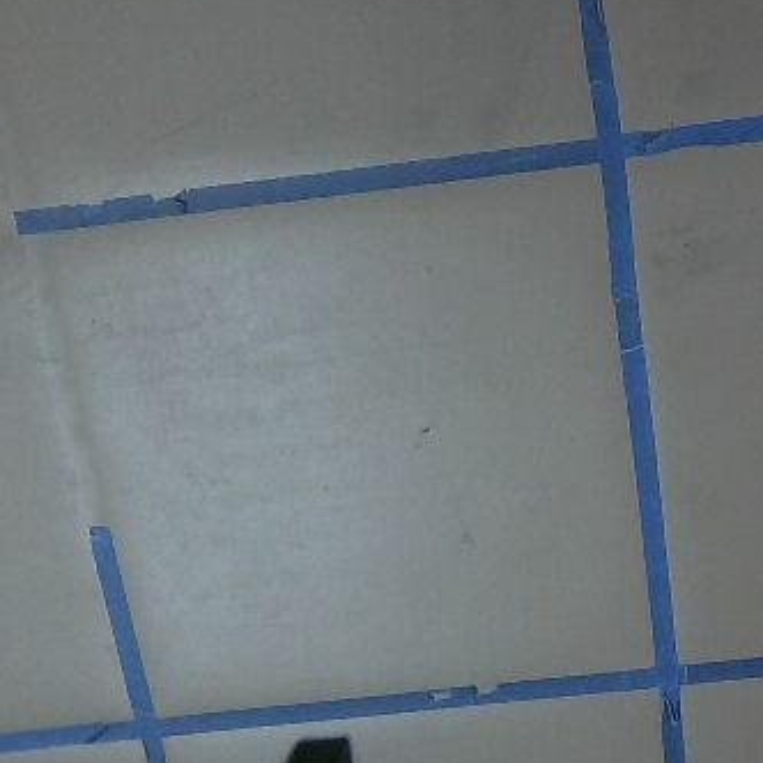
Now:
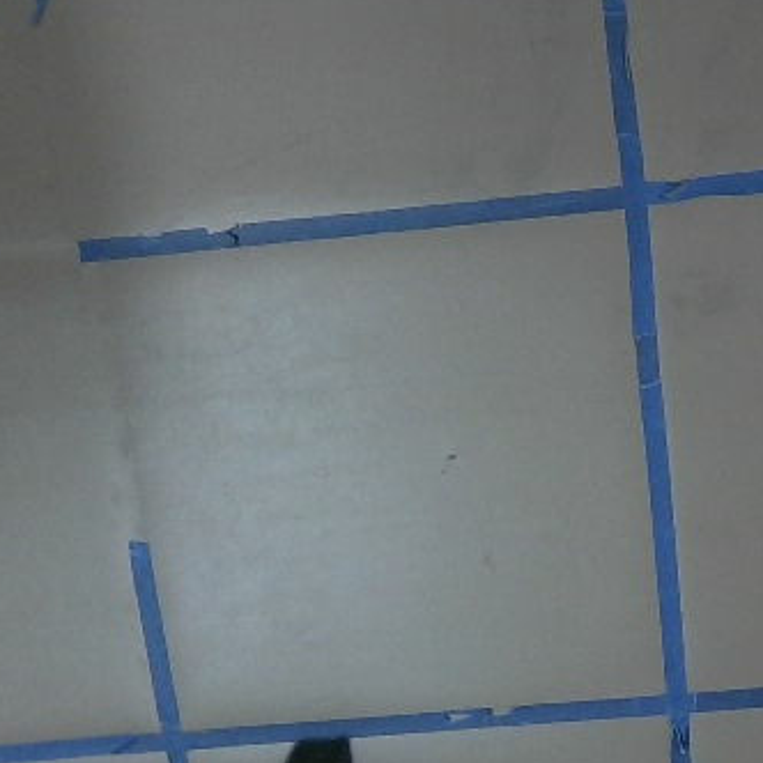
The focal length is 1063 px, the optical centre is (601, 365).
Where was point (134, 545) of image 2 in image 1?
[94, 530]
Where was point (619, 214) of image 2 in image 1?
[594, 169]
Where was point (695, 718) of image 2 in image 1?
[686, 690]
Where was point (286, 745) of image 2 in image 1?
[270, 735]
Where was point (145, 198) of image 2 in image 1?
[84, 164]
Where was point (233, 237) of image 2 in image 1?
[181, 204]
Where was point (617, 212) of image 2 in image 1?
[592, 167]
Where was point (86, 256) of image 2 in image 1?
[23, 228]
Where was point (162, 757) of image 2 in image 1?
[136, 745]
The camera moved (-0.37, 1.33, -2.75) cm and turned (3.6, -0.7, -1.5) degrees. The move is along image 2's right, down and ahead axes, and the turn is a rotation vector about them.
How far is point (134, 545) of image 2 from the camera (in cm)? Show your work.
In image 1: (94, 530)
Lens distortion: small
With the camera's turn undone = (94, 530) rotated by (-3.6, 0.7, 1.5) degrees = (99, 585)
Parallax in y = 585 - 545 = 40 px
Pixels from centre = 585 - 365 = 220 px
Depth = (focal length × move down - pixels from centre × move ahead) / parallax = (1063 × 1.33 - 220 × (-2.75)) / 40 = (1413.79 - (-605)) / 40 = 2018.79 / 40 = 50.5 cm
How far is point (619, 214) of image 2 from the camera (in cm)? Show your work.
In image 1: (594, 169)
Lens distortion: small
With the camera's turn undone = (594, 169) rotated by (-3.6, 0.7, 1.5) degrees = (611, 237)
Parallax in y = 237 - 214 = 23 px
Pixels from centre = 237 - 365 = -128 px
Depth = (focal length × move down - pixels from centre × move ahead) / parallax = (1063 × 1.33 - (-128) × (-2.75)) / 23 = (1413.79 - 352) / 23 = 1061.79 / 23 = 46.2 cm
